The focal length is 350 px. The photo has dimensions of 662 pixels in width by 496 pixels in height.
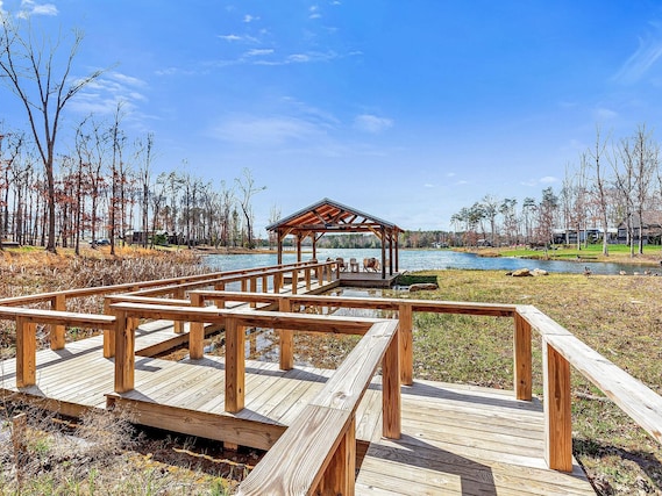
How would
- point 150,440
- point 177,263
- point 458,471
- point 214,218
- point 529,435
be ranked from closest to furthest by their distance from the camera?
point 458,471 → point 529,435 → point 150,440 → point 177,263 → point 214,218

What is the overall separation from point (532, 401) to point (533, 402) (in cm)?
2

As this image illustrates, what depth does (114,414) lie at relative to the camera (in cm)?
308

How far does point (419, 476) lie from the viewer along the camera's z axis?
2.11 m

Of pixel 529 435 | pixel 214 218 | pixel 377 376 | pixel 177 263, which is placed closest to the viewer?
pixel 529 435

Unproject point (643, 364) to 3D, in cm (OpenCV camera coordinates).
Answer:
(440, 163, 495)

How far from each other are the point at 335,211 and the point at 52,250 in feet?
48.7

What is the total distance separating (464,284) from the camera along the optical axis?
1462 centimetres

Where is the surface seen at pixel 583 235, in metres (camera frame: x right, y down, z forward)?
(37.82, -1.95, 52.59)

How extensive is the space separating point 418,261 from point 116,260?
82.6 feet

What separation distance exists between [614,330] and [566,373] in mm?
6081

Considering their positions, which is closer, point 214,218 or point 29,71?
point 29,71

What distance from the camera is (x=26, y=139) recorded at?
2499 cm

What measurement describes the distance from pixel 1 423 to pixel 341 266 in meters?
13.8

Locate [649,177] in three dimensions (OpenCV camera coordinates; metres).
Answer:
(22.33, -4.99, 24.65)

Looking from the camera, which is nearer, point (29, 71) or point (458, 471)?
point (458, 471)

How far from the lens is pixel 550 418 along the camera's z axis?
7.18 feet

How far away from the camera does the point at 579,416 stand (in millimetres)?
3491

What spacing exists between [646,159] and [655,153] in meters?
1.06

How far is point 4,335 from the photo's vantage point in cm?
580

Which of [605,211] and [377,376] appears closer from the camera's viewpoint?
[377,376]

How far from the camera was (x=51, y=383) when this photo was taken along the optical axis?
3.68m

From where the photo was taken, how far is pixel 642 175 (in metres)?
24.8
